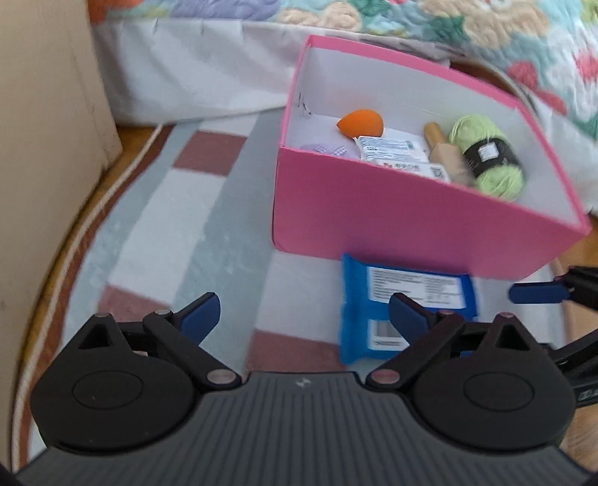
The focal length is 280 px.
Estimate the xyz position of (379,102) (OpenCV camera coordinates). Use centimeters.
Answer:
(9.5, -15.9, 30.7)

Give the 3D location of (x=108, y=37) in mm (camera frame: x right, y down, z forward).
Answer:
(-224, -225, 204)

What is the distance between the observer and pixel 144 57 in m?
0.235

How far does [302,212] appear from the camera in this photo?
181mm

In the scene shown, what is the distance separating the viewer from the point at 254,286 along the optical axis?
209 millimetres

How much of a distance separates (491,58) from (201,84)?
1.199 feet

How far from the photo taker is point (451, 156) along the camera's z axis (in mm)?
279

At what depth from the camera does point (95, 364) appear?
0.053 meters

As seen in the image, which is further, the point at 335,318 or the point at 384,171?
the point at 335,318

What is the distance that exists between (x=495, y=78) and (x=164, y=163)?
427mm

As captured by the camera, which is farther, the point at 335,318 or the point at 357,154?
the point at 357,154

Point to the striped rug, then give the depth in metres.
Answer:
(156, 231), 0.223 metres

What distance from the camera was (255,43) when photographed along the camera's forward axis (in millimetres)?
270

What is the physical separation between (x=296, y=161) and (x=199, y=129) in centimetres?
21.9

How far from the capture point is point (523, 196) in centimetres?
25.5

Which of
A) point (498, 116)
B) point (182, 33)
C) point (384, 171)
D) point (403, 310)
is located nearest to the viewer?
point (403, 310)

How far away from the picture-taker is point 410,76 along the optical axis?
26.7 cm

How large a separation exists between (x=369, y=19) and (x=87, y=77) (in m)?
0.323
